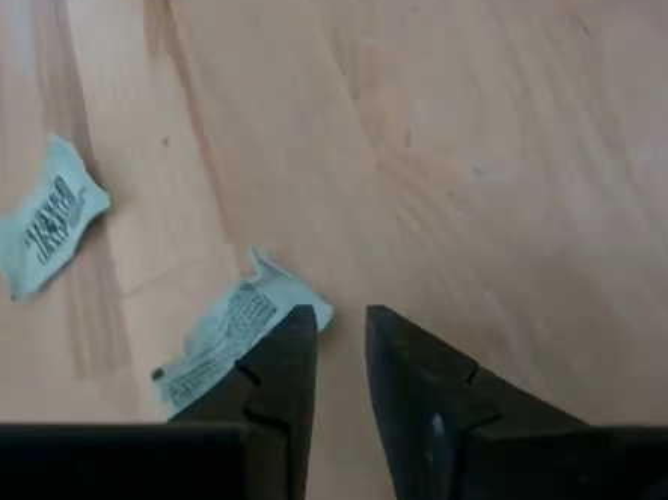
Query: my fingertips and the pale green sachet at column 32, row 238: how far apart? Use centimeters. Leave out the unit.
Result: 13.4
